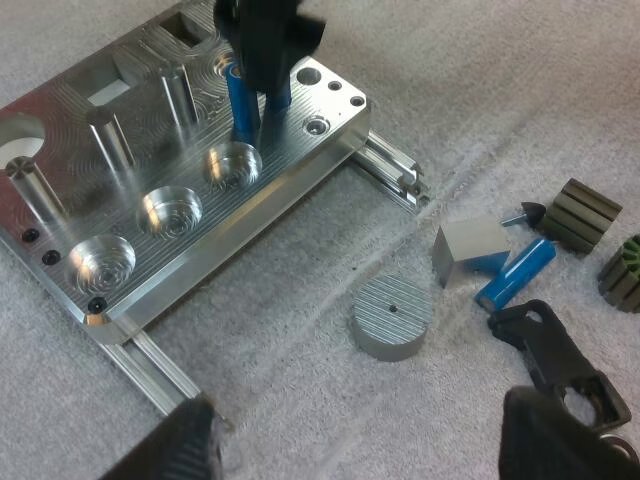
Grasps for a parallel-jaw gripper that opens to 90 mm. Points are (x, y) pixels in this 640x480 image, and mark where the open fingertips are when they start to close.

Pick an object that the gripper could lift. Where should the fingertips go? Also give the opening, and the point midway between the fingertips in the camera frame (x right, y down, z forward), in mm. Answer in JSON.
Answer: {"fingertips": [[337, 309], [443, 336]], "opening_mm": 72, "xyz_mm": [38, 47, 403]}

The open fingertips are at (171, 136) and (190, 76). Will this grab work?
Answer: Yes

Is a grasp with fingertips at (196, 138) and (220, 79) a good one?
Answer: No

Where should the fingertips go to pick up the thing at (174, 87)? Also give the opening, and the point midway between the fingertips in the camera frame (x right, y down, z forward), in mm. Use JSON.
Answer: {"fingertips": [[153, 111], [210, 99]], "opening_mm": 38, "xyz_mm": [-102, -99, 415]}

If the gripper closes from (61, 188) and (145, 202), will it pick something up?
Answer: No

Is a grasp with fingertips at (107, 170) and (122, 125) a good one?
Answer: Yes

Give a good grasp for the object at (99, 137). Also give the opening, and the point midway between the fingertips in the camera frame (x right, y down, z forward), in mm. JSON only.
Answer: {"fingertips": [[85, 159], [143, 138]], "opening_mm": 38, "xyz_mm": [-140, -66, 394]}

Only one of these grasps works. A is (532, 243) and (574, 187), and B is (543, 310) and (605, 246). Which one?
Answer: A

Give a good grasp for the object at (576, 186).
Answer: [[545, 197], [617, 237]]

